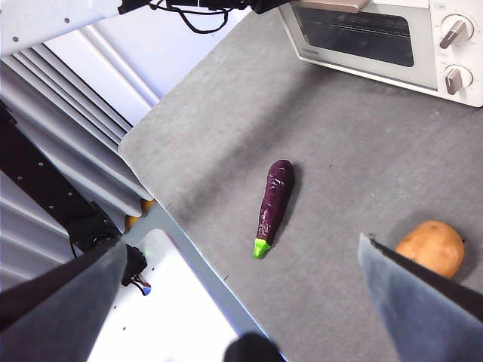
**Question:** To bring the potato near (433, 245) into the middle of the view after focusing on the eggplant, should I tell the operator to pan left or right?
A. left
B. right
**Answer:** B

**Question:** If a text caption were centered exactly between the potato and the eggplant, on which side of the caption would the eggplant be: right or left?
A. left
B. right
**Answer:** A

